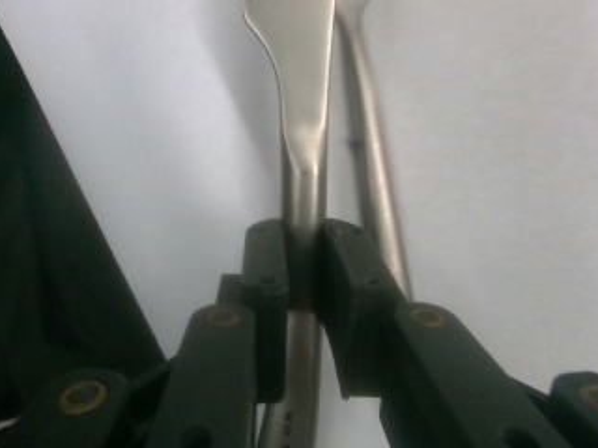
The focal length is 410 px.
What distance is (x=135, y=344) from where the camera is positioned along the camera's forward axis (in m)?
0.171

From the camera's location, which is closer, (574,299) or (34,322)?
(574,299)

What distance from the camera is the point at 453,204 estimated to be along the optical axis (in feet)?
0.440

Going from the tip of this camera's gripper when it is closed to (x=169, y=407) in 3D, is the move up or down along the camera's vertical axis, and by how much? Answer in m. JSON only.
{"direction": "down", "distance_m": 0.016}

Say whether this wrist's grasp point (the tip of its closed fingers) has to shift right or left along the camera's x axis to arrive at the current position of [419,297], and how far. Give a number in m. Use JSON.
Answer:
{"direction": "right", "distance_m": 0.039}

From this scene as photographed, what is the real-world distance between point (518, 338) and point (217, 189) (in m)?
0.110

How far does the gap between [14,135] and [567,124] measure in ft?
0.675

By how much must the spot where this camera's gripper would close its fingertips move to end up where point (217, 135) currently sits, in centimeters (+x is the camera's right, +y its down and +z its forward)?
(-2.5, -3.5, 1.4)

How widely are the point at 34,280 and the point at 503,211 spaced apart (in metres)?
0.186

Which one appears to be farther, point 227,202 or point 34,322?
point 34,322

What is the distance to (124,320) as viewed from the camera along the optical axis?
6.72 inches

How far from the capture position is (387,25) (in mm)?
128

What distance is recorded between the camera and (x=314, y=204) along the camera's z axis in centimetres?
8.9

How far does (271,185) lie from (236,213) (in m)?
0.014

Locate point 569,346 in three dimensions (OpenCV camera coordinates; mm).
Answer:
(89, 41, 141)

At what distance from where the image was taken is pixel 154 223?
127 mm

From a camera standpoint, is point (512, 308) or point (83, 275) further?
point (83, 275)

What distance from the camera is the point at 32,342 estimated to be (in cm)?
17.2

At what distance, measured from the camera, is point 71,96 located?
12.2 cm

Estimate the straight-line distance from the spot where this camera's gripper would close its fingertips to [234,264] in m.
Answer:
0.028

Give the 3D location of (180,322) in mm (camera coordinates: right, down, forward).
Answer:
(-39, 32, 131)

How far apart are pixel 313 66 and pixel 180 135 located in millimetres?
57

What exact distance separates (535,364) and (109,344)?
0.541ft

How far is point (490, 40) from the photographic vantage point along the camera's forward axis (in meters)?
0.131

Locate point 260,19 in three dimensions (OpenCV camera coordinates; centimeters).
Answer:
(-0.8, -4.3, 8.5)
